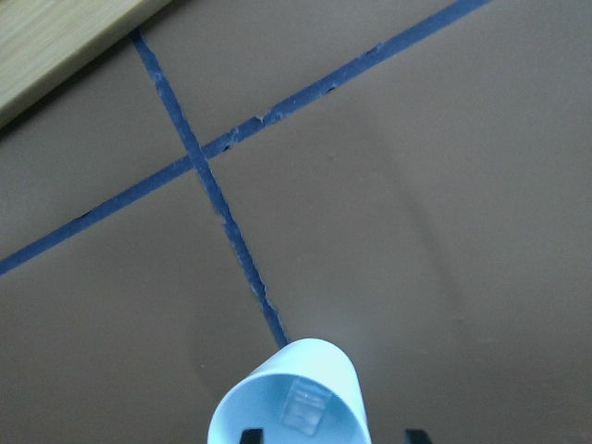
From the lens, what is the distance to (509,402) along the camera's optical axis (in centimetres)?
25.4

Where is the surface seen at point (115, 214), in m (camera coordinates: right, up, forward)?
(-0.127, 0.005, 0.298)

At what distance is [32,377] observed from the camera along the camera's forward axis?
0.316 m

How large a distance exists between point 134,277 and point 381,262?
0.554ft

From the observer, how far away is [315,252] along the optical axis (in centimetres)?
27.3

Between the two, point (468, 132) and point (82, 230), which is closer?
point (468, 132)

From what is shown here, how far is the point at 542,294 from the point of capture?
0.816 ft

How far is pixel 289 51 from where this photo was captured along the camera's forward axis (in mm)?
271

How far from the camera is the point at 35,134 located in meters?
0.307

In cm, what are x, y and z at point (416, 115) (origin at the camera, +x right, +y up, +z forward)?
(7.2, 6.4, 25.8)

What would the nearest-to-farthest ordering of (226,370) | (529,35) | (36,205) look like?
(529,35)
(226,370)
(36,205)

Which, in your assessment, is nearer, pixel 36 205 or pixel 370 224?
pixel 370 224

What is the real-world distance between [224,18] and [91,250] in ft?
0.601

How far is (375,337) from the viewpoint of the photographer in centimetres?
26.8

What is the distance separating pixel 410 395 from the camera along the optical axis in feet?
0.869

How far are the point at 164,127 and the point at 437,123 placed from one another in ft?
0.580

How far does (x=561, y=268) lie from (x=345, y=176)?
136mm

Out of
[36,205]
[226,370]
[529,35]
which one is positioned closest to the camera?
[529,35]

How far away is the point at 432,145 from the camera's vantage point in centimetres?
25.7

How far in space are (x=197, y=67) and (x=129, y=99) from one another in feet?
0.173

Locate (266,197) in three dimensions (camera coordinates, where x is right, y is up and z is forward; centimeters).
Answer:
(-2.0, 1.5, 27.7)

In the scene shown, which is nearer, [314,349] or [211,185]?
[314,349]

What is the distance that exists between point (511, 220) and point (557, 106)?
2.72 inches
